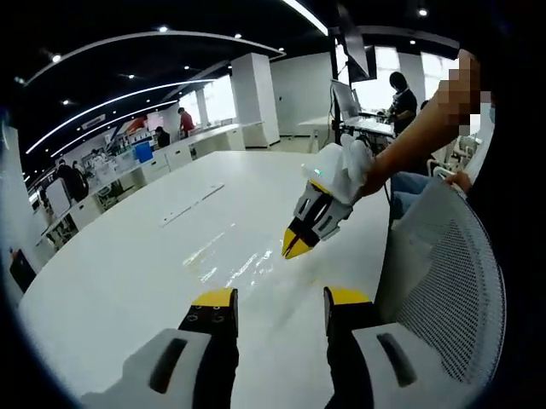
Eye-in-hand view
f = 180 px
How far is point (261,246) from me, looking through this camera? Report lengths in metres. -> Point (261,246) sits about 0.375 metres away.
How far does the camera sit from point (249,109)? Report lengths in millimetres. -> Approximately 3875 millimetres.
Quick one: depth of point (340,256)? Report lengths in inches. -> It's 12.7 inches away.
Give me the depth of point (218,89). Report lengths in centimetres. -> 470.1 centimetres, roughly.
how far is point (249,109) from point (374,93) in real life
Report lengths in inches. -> They're about 118.4 inches apart.
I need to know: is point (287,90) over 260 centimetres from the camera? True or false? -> True
